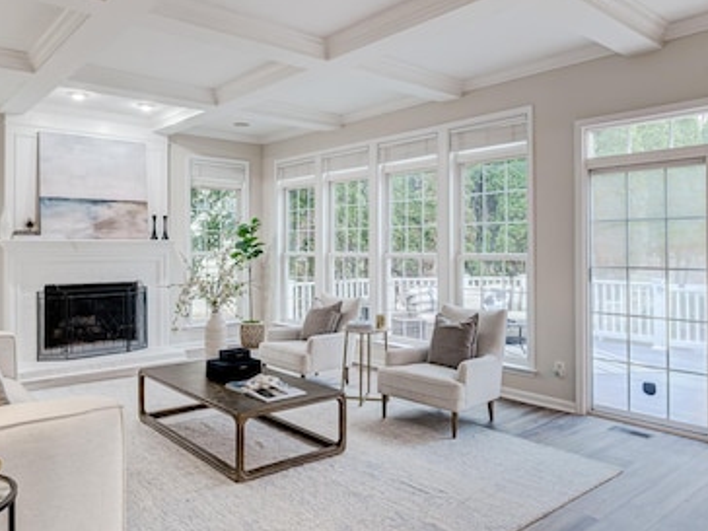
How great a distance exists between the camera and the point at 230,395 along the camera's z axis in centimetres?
355

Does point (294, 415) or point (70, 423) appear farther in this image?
point (294, 415)

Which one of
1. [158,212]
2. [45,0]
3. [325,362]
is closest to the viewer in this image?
[45,0]

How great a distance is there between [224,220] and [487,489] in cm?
506

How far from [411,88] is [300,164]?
97.7 inches

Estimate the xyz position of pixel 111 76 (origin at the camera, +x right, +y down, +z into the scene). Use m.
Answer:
(-2.07, -1.61, 4.77)

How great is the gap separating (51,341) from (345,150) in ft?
12.0

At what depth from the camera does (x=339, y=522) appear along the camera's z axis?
2.80 m

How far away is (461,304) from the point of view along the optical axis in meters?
5.47

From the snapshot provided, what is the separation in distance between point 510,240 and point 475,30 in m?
1.85

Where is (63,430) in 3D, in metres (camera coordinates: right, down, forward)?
(-1.04, 0.59, 2.05)

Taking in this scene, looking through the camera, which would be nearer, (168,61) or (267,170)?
(168,61)

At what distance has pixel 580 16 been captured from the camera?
3.48m

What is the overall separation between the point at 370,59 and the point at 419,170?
1714 millimetres

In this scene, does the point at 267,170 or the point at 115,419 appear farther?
the point at 267,170

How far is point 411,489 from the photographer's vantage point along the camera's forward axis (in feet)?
10.4

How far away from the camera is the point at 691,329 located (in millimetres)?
4171

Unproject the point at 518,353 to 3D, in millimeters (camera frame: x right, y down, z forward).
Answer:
(1389, 735, 5116)

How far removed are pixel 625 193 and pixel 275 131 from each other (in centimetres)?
413

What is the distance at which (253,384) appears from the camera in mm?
3655

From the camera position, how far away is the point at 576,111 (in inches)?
178

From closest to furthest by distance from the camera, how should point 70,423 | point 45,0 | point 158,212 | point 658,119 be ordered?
point 70,423 → point 45,0 → point 658,119 → point 158,212

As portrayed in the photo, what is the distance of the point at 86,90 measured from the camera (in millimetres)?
4963
